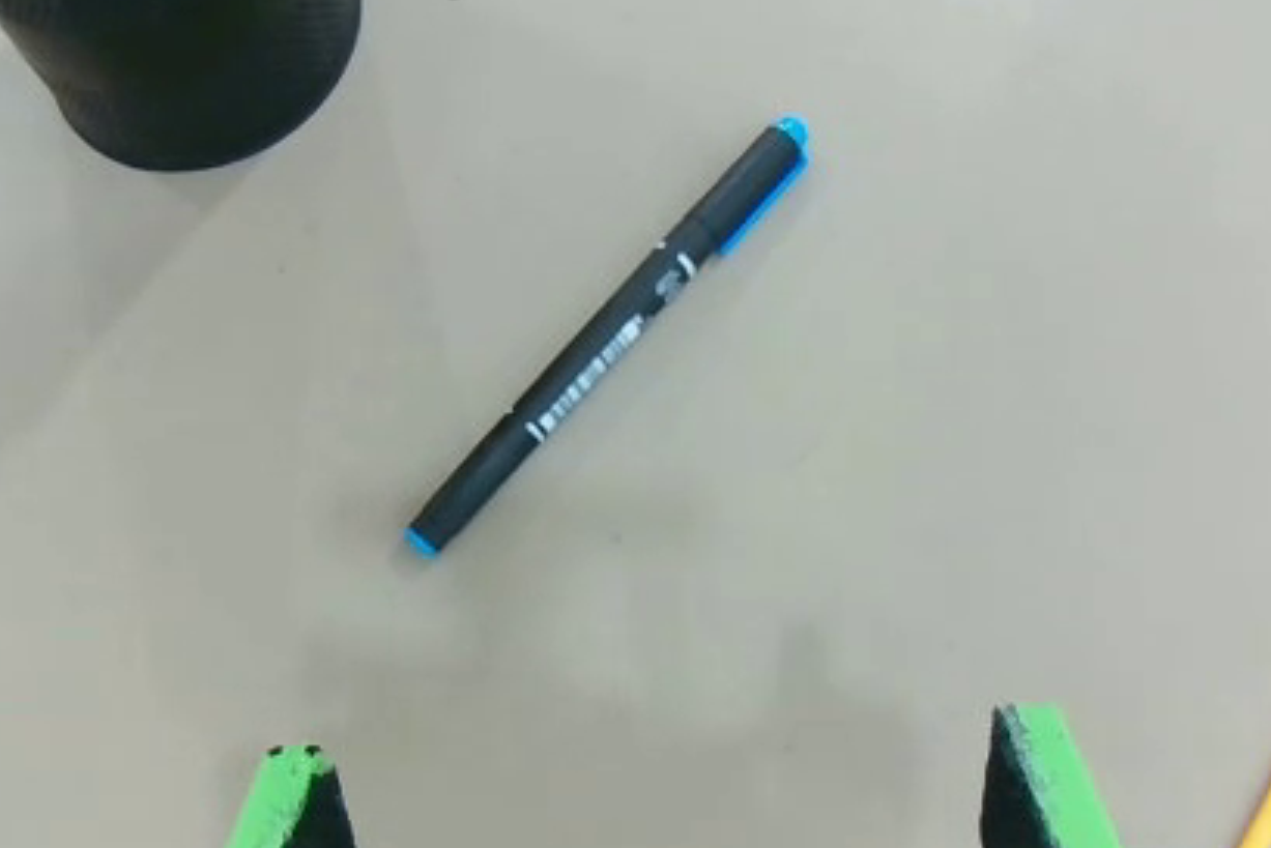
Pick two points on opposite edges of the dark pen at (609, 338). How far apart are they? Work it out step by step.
Actual size: about 13.1 cm
Edge pixels: (415, 549), (804, 129)
Size in pixels = sqrt((804 - 415)^2 + (549 - 129)^2) = 572 px
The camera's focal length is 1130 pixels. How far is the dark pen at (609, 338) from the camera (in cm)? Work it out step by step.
Distance from the camera = focal length * actual size / size in pixels = 1130 * 13.1 / 572 = 25.9 cm
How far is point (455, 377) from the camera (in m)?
0.248
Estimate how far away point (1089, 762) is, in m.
0.260
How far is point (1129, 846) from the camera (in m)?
0.260
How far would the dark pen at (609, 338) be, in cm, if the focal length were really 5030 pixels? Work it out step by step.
Distance from the camera = focal length * actual size / size in pixels = 5030 * 13.1 / 572 = 115.2 cm
